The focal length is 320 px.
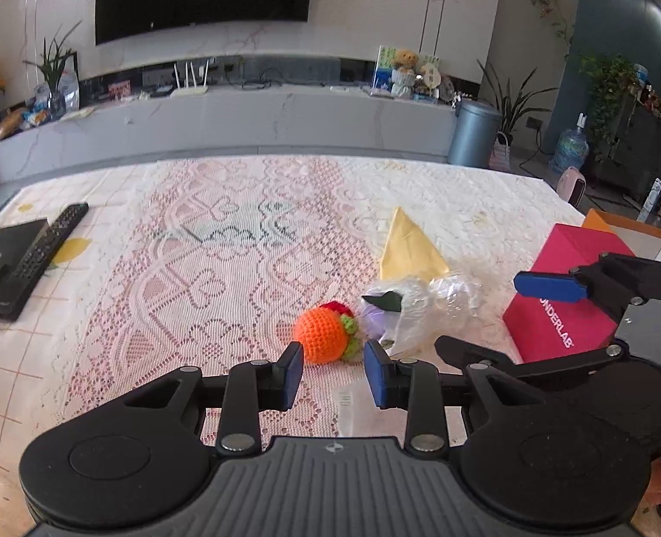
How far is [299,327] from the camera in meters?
0.233

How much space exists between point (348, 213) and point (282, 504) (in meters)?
0.383

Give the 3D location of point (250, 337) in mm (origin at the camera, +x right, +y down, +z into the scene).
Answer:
(-65, 57, 256)

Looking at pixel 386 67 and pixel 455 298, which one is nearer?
pixel 455 298

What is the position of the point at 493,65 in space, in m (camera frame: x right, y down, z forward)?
(1.077, -1.349, 1.636)

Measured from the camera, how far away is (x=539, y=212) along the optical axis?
19.93 inches

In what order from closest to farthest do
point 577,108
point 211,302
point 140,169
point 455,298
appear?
point 455,298 → point 211,302 → point 140,169 → point 577,108

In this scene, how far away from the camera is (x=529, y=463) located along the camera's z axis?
0.155 ft

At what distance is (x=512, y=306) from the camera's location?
287 millimetres

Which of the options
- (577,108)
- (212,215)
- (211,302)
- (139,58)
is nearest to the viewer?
(211,302)

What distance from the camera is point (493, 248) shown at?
39.2 centimetres

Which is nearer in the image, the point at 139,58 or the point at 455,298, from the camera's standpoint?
the point at 455,298

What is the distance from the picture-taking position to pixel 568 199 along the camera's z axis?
1.529 meters

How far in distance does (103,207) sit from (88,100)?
1.811 m

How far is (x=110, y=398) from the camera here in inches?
7.56

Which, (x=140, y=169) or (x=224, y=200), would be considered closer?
(x=224, y=200)

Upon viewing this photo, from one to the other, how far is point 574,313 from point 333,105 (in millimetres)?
1589

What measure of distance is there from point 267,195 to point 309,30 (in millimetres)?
1556

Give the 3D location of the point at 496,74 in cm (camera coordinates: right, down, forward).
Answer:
(110.8, -131.0, 167.6)

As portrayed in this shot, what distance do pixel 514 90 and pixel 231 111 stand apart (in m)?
1.883

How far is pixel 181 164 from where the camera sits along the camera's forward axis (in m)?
0.488

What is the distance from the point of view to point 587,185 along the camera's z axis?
6.628 feet

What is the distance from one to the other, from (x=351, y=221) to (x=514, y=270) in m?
0.217
